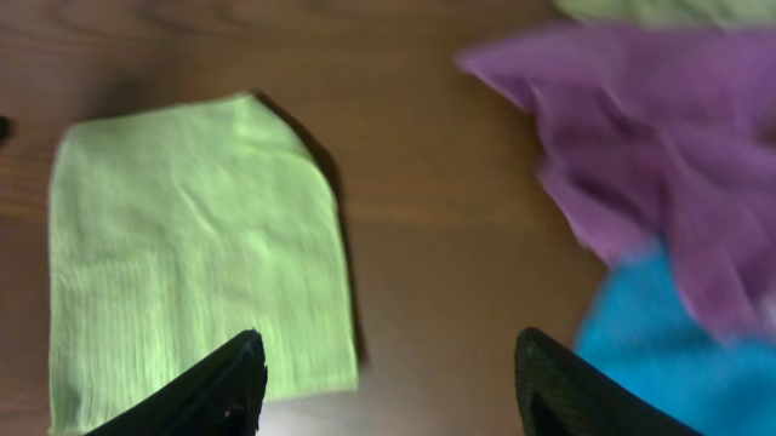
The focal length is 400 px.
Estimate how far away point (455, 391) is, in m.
0.35
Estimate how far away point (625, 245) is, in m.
0.33
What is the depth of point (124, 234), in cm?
39.5
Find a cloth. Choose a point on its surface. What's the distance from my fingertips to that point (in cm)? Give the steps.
Where the fingertips would meet: pixel (383, 360), depth ≈ 9.5 cm
Cloth: pixel (198, 258), depth ≈ 38.6 cm
Ahead = object depth - fingertip depth = 38.6 - 9.5 = 29.1 cm
Right of the fingertips ≈ -18.3 cm
Down from the fingertips ≈ 0.7 cm
Total distance = √(ahead² + right² + down²) = √(29.1² + (-18.3)² + 0.7²) = 34.4 cm
